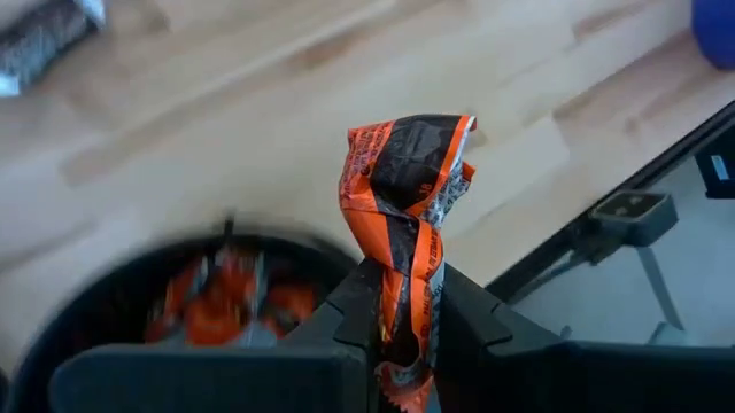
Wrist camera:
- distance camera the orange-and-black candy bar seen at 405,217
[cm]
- Maybe 8.6 centimeters.
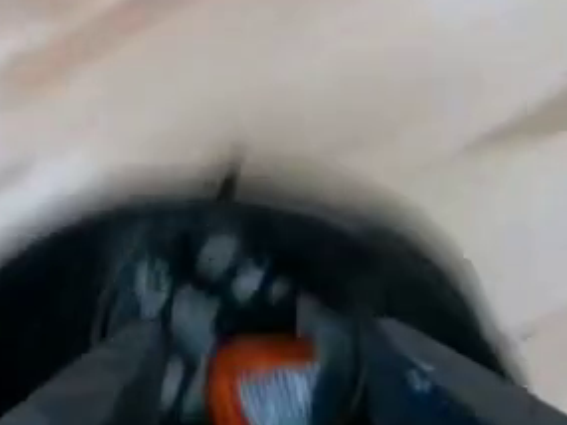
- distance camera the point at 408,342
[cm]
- Maybe 9.6 centimeters.
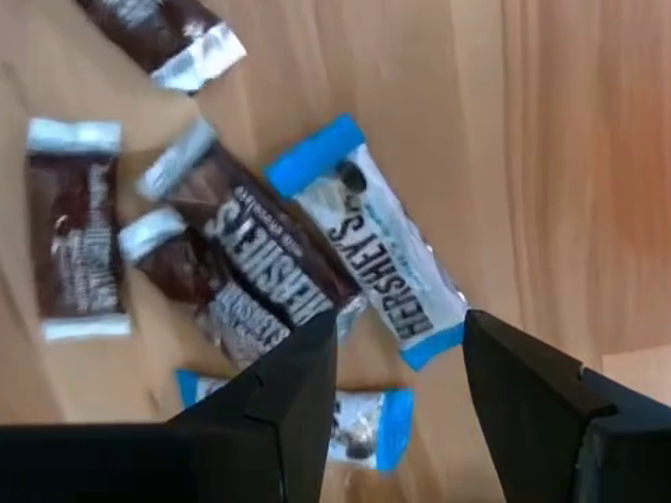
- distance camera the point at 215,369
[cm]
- Maybe 18.7 centimeters.
